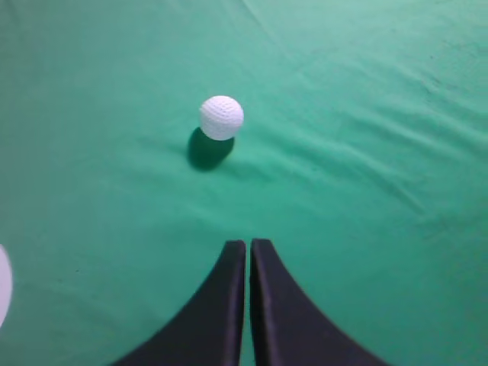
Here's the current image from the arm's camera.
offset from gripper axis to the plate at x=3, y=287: Left 176 millimetres, down 103 millimetres.
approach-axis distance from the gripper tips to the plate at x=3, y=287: 121 millimetres.
